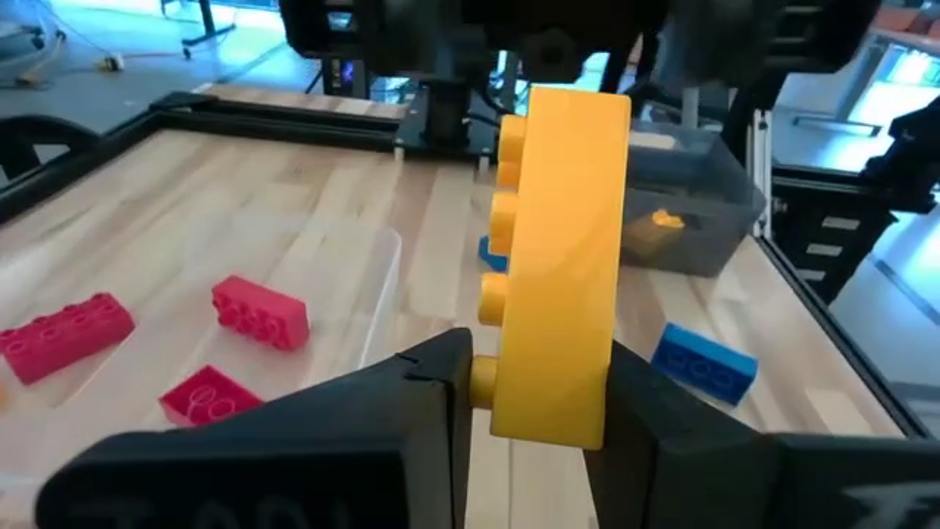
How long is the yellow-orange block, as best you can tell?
6.5 centimeters
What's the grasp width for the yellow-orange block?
2.0 centimeters
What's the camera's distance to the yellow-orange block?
8.6 centimeters
